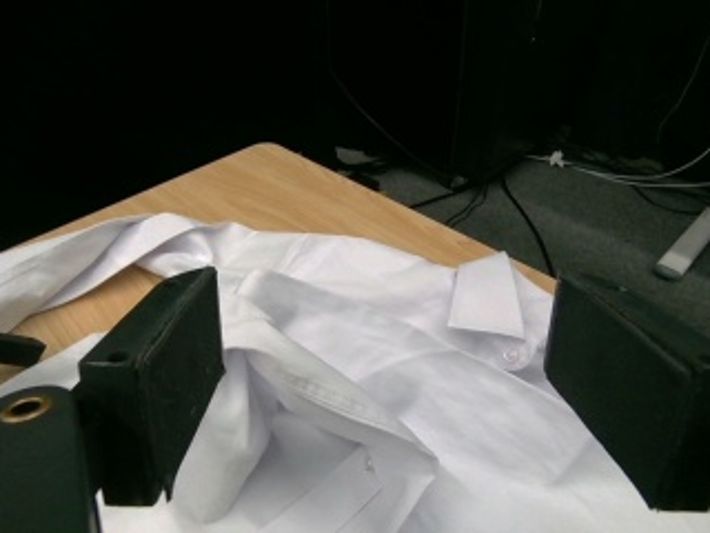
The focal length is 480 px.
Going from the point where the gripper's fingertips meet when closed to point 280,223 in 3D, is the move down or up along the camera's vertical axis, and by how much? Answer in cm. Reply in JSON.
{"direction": "up", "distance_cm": 5.3}

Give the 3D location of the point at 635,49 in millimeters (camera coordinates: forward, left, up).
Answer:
(1637, -943, 728)

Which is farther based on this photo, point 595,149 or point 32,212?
point 595,149

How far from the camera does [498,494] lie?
274mm

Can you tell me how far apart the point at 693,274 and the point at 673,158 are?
21.07 inches

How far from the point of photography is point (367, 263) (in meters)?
0.41

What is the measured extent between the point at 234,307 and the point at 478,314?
7.11 inches

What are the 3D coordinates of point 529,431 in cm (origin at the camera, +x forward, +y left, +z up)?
(28.0, -10.0, -9.5)

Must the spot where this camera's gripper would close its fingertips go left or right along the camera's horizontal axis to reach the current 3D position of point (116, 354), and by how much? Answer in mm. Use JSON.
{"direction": "left", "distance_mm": 39}

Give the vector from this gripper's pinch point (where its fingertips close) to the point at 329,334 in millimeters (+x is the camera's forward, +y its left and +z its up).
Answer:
(189, 21, -36)

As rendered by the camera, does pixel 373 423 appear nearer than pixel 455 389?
Yes

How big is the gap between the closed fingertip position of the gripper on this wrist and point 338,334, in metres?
0.19

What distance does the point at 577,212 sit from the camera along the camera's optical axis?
1629 millimetres

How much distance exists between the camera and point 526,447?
28.0cm

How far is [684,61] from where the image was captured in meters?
1.55

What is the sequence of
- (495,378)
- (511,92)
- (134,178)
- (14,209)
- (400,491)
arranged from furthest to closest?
(511,92) > (134,178) > (14,209) > (495,378) > (400,491)

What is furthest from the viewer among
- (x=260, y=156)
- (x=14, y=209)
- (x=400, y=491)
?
(x=14, y=209)

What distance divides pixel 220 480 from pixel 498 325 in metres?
0.21

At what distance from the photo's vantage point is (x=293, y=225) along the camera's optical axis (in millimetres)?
514

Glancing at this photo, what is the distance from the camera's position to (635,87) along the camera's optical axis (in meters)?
1.69

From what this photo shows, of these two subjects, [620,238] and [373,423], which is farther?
[620,238]

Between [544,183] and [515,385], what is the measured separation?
1643 millimetres

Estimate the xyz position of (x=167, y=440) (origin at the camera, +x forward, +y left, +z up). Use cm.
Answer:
(7.2, 2.8, -2.6)

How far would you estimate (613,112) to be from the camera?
1.79 meters

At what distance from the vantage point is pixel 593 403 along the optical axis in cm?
8.5

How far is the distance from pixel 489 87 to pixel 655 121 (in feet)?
2.39

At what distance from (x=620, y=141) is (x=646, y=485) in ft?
6.72
